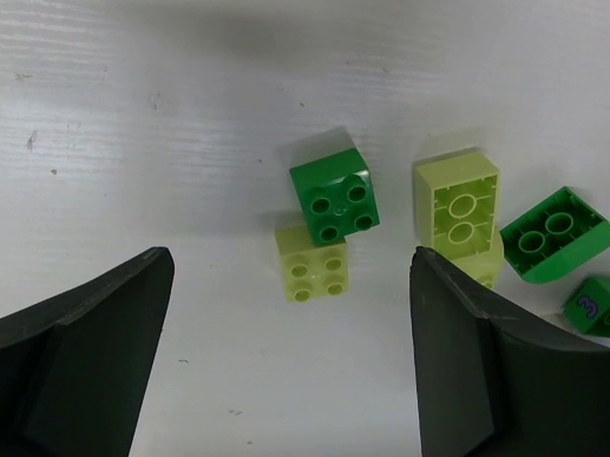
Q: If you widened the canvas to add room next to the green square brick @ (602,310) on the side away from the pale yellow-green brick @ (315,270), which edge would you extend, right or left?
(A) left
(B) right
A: B
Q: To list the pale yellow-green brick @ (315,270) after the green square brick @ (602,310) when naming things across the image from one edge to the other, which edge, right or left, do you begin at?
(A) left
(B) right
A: B
